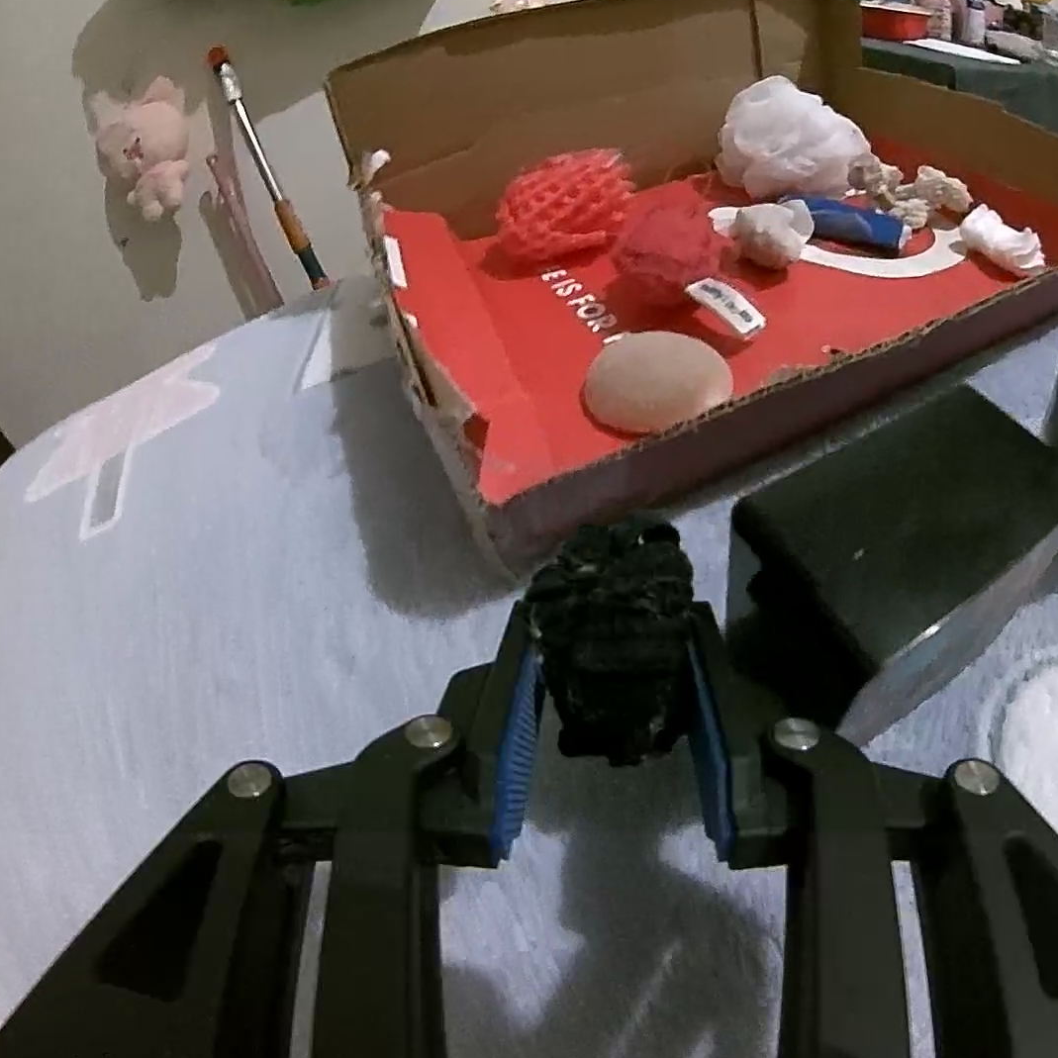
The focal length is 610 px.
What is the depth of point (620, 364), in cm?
22.1
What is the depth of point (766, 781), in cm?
7.3
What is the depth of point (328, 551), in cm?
19.4
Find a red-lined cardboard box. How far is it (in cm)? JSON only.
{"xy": [496, 339], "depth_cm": 23.7}
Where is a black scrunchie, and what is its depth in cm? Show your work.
Position in the image: (611, 608)
Opposite edges: (542, 662), (692, 626)
Apparent size = sqrt((692 - 542)**2 + (662 - 626)**2) = 154 px
Physical size ~ 2.8 cm
Distance from the camera = focal length * physical size / apparent size = 610 * 2.8 / 154 = 11.1 cm
